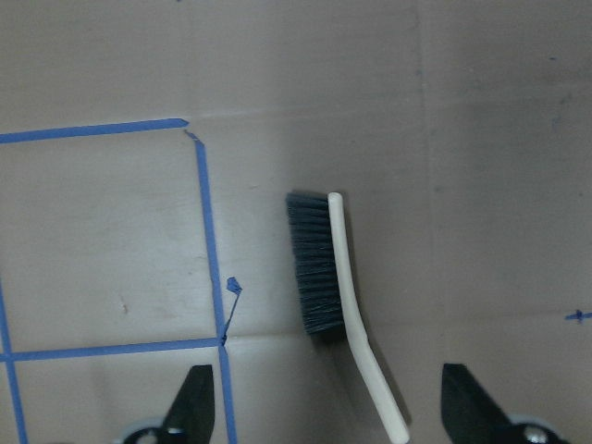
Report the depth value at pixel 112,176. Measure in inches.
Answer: Somewhere near 17.9 inches.
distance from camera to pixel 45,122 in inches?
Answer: Looks like 17.7 inches.
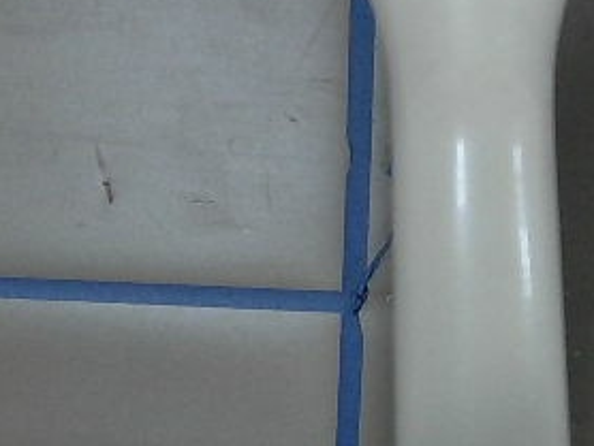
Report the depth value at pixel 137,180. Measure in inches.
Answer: Somewhere near 16.3 inches.
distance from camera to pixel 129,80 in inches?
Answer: Looks like 15.8 inches.
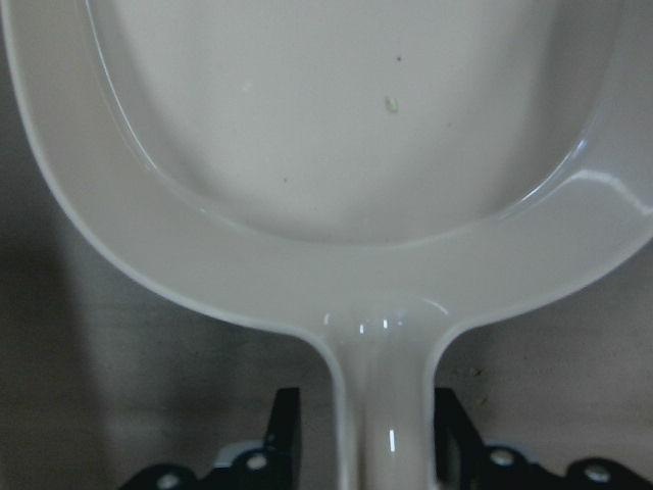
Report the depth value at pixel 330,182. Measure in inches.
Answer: Somewhere near 7.7 inches.
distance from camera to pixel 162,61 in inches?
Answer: Looks like 7.4 inches.
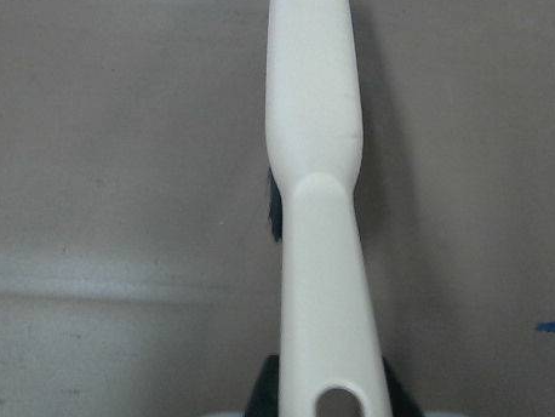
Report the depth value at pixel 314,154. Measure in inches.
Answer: Somewhere near 8.4 inches.
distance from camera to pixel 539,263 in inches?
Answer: Looks like 11.9 inches.
